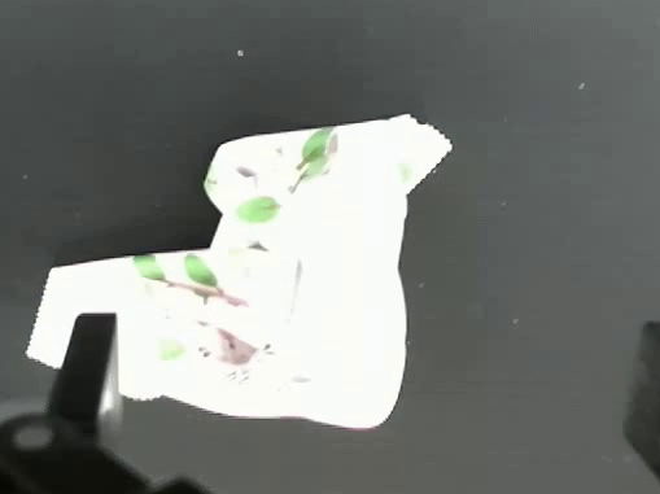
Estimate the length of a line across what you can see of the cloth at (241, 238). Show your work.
Physical size ≈ 12.1 cm
Endpoints: (205, 410), (263, 135)
Size in pixels = √((263 - 205)² + (410 - 135)²) = 281 px
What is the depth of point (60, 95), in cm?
41.6
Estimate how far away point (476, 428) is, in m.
0.484
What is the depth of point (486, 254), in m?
0.441
